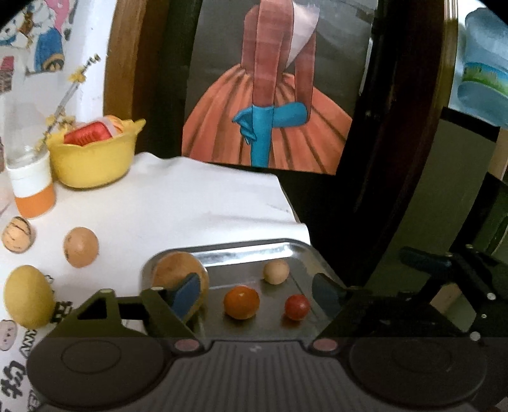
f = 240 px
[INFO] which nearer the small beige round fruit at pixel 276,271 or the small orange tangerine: the small orange tangerine
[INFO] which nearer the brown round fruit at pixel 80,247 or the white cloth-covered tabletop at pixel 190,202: the brown round fruit
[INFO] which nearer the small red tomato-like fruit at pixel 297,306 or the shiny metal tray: the small red tomato-like fruit
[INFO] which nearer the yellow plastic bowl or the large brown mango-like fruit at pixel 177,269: the large brown mango-like fruit
